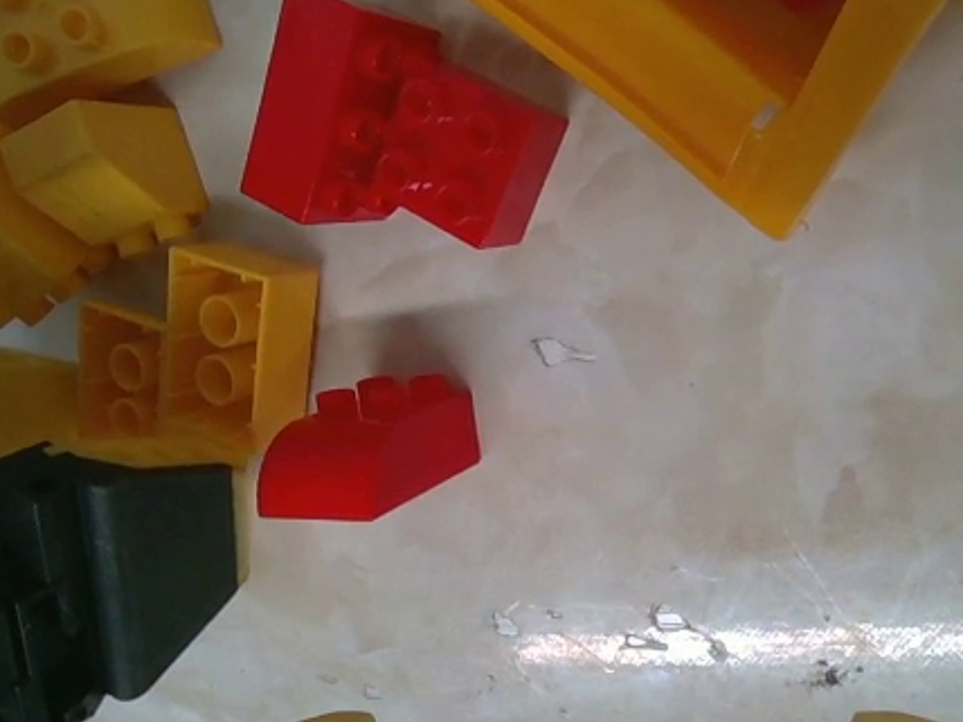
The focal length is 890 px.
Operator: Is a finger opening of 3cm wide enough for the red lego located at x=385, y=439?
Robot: no
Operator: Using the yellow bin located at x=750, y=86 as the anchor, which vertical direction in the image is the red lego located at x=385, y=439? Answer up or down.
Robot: down
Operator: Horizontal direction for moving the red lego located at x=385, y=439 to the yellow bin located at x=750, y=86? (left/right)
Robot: right
